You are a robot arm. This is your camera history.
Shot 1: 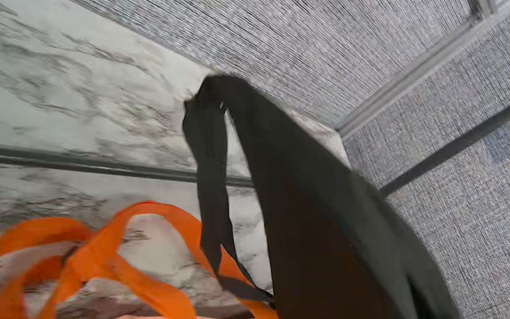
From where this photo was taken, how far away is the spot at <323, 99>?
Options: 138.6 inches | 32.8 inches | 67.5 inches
32.8 inches
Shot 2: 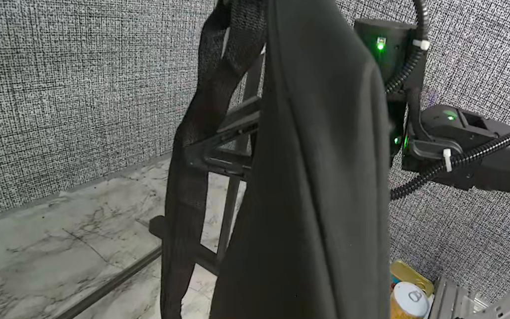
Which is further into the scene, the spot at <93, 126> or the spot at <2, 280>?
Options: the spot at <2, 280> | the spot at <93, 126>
the spot at <93, 126>
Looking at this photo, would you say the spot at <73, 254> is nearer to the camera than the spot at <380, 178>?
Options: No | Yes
No
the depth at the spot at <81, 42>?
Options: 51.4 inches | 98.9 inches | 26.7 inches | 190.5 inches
26.7 inches
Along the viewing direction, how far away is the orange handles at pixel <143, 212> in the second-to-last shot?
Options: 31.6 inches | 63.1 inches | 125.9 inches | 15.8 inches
15.8 inches
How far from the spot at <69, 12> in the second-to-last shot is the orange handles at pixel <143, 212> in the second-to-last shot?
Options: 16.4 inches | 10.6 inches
10.6 inches
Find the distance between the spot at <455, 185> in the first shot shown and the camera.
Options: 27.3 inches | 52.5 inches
27.3 inches
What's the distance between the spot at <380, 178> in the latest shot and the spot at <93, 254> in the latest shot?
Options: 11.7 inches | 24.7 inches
24.7 inches
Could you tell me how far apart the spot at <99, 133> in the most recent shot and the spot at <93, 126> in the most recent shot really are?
0.8 inches
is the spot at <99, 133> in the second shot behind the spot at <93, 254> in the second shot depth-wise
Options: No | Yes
Yes
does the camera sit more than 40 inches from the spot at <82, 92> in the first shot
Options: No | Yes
No
